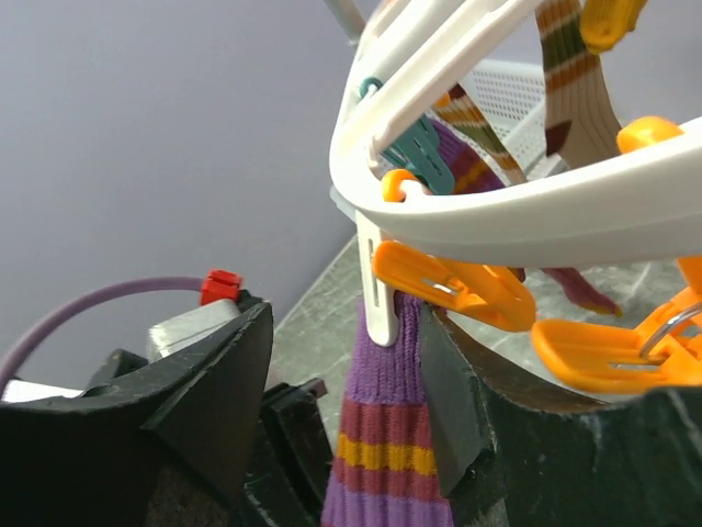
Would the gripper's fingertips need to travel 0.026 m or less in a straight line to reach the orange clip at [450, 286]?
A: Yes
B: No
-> B
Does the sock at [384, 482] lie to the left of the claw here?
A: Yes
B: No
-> B
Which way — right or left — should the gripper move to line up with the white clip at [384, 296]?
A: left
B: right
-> B
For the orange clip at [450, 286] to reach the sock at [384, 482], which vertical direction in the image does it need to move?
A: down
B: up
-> A
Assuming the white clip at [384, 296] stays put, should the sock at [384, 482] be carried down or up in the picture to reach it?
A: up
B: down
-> A
